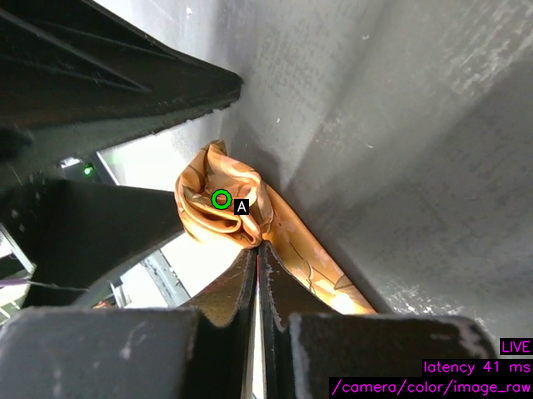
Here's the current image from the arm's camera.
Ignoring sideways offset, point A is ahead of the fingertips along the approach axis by 0.008 m.
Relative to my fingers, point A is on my left.
